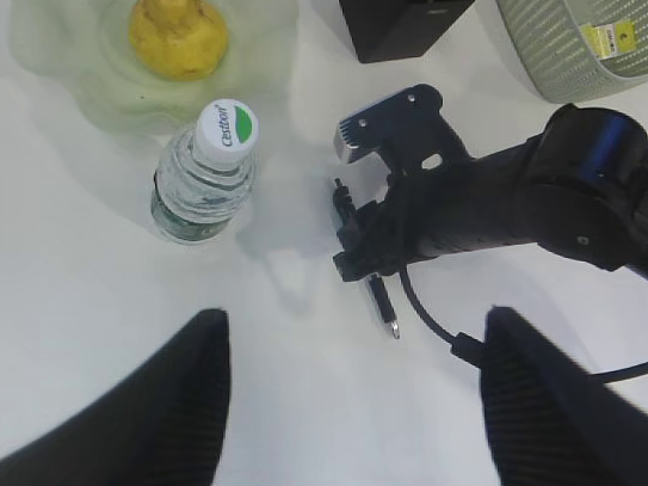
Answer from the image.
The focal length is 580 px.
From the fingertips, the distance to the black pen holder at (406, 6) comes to 40.9 centimeters.
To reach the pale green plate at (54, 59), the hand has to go left.
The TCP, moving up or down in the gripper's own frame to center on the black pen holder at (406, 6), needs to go 4.4 centimeters up.
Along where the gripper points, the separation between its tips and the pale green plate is 33.6 centimeters.
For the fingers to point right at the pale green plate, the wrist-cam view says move up.
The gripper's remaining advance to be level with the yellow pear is 35.1 centimeters.
